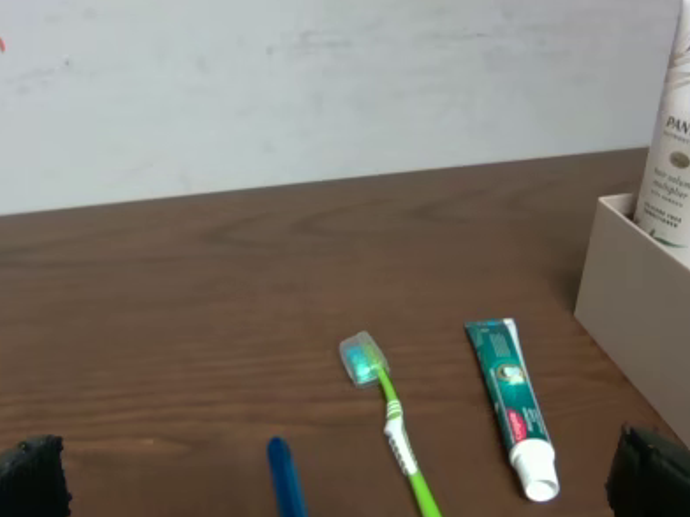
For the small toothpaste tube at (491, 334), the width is 1 in.
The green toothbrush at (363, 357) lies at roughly 14 in from the camera.
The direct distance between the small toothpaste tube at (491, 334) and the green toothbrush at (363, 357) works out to 3 in.
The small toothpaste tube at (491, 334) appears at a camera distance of 14 in.
